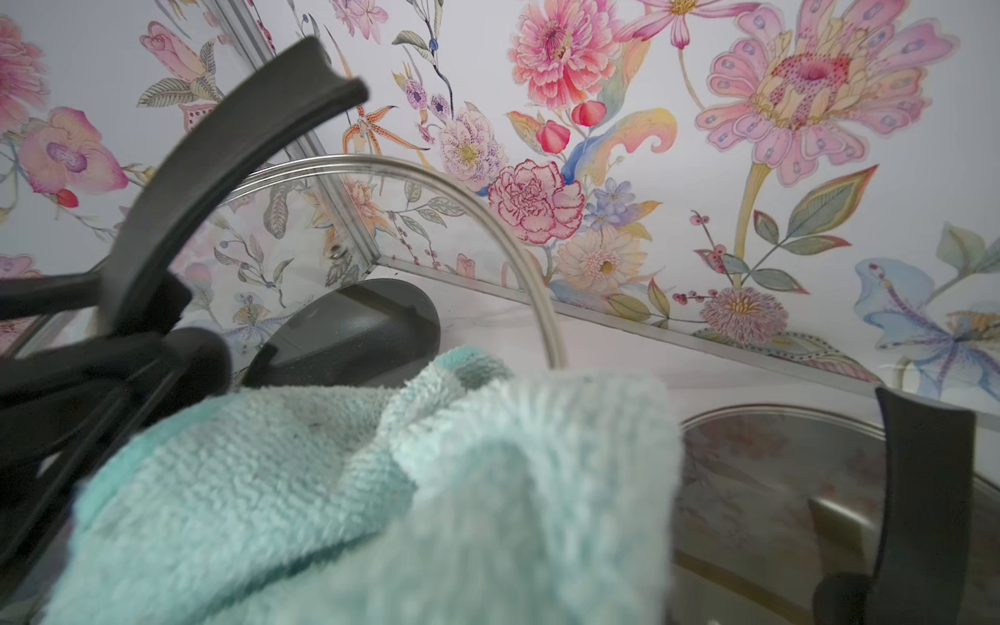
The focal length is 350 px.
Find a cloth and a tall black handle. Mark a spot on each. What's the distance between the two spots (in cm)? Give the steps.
Cloth: at (470, 496), depth ≈ 6.4 cm
Tall black handle: at (293, 94), depth ≈ 8.8 cm
Offset in the image plane ≈ 9.4 cm
Depth offset = 8.8 - 6.4 = 2.4 cm
Total distance = sqrt(offset in the image plane^2 + depth offset^2) = sqrt(9.4^2 + 2.4^2) = 9.7 cm
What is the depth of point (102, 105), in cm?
45.6
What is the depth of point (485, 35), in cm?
39.0
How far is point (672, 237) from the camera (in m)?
0.439
